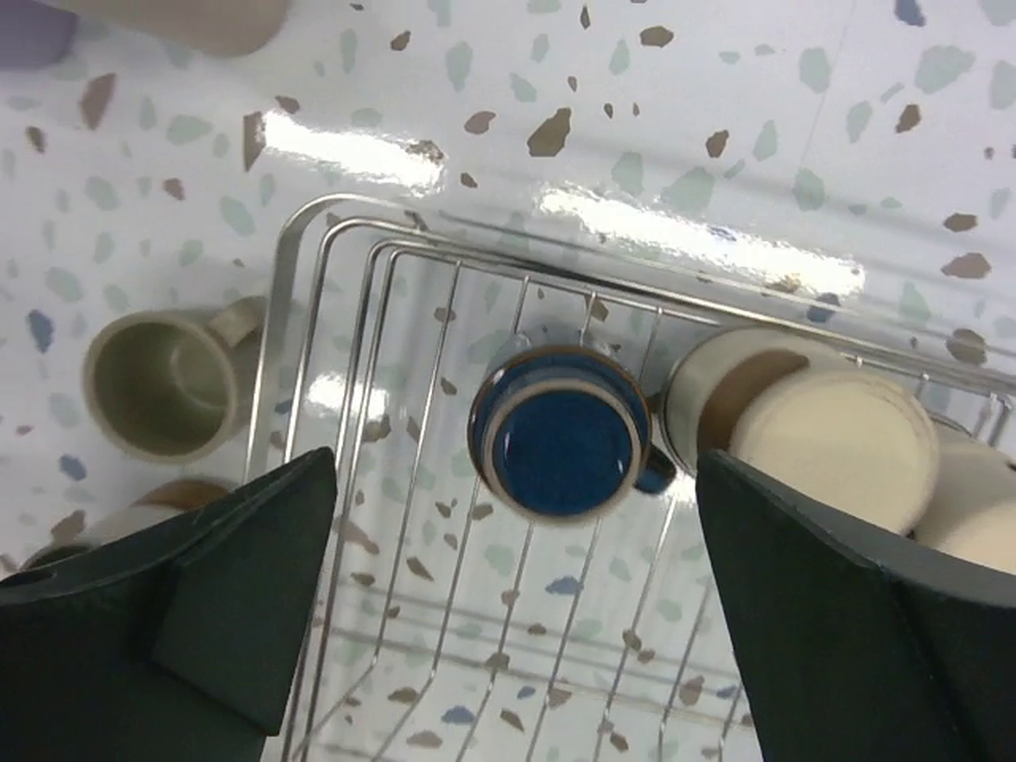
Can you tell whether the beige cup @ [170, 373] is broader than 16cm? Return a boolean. False
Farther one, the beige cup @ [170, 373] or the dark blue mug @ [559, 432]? beige cup
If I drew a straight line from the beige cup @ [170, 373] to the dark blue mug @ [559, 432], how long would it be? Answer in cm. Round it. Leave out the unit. 21
